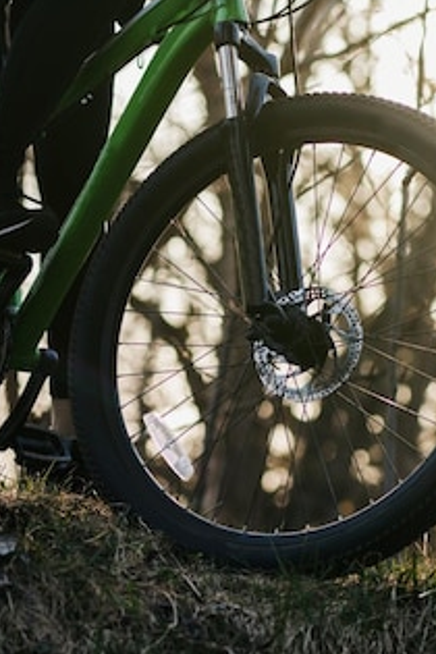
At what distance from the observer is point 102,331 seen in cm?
365

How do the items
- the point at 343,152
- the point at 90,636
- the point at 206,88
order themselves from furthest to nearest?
the point at 206,88, the point at 343,152, the point at 90,636

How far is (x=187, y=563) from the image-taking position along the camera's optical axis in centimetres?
347

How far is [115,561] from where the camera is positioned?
3.34 metres

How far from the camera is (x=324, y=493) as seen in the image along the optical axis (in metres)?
16.0

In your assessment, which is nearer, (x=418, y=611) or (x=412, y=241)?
(x=418, y=611)

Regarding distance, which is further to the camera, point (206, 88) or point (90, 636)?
point (206, 88)

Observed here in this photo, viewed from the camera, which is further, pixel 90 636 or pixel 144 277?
pixel 144 277

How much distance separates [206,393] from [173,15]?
3.09 ft

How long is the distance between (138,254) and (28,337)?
41cm

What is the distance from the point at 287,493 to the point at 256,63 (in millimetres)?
989

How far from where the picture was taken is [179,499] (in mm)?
3687

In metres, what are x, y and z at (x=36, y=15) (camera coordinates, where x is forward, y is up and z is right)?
(3.64, 0.67, -0.39)

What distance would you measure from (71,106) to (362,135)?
889 mm

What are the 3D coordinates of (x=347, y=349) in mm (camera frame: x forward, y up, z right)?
(3360, -46, 259)

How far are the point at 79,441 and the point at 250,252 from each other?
0.57m

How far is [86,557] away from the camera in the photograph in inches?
131

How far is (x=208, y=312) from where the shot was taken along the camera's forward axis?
14.0ft

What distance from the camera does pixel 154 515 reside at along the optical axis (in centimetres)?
356

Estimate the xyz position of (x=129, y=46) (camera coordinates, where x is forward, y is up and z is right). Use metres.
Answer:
(3.82, 0.64, -0.20)

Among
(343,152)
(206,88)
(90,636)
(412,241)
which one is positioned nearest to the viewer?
(90,636)

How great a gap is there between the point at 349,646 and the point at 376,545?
0.85 ft

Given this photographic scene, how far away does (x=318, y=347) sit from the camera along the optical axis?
3356mm
